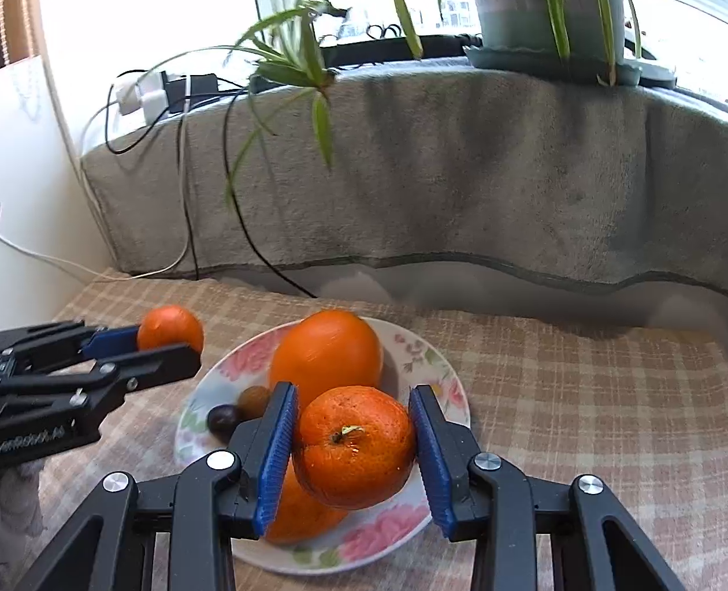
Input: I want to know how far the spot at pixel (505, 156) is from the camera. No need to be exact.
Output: 9in
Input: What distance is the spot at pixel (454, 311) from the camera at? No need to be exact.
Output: 12in
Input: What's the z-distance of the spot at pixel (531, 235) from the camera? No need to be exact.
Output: 9in
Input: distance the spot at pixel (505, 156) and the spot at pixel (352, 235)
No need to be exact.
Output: 6in
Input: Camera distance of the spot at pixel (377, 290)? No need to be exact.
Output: 14in
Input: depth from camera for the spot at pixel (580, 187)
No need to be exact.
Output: 8in
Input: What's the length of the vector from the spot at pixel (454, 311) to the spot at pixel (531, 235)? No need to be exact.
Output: 4in
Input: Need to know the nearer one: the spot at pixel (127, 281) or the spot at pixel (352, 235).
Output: the spot at pixel (352, 235)
